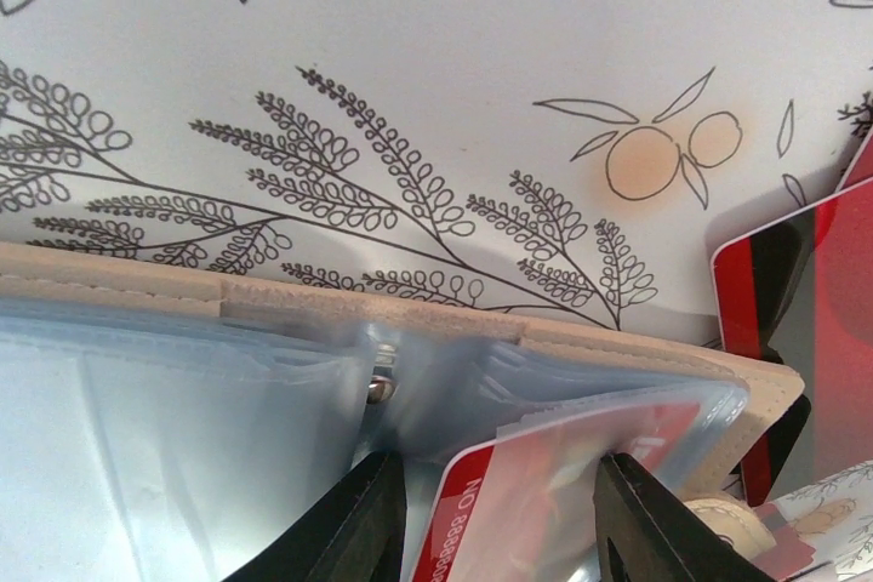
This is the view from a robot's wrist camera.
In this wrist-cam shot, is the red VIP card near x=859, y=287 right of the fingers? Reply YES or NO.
YES
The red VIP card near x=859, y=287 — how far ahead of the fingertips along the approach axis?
about 1.5 centimeters
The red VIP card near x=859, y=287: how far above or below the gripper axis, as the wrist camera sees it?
up by 3.2 centimeters
